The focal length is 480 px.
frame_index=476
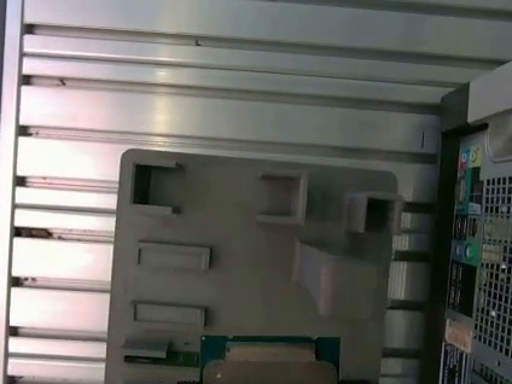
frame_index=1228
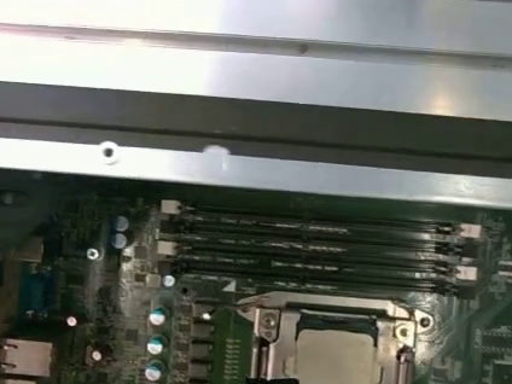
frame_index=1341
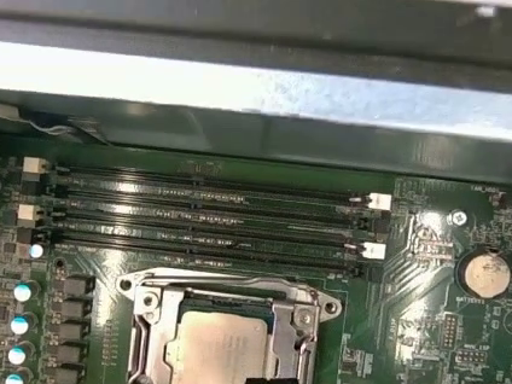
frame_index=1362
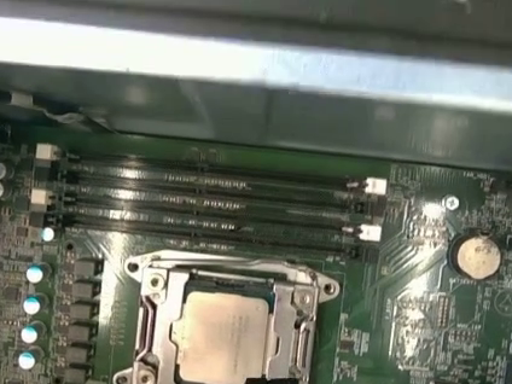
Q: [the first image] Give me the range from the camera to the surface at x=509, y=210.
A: about 30.3 centimetres
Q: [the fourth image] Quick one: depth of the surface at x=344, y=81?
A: about 8.1 centimetres
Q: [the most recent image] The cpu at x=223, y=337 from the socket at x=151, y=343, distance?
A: about 3.5 centimetres
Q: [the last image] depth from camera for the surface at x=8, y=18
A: about 8.0 centimetres
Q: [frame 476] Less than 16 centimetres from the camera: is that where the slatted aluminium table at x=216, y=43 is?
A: no
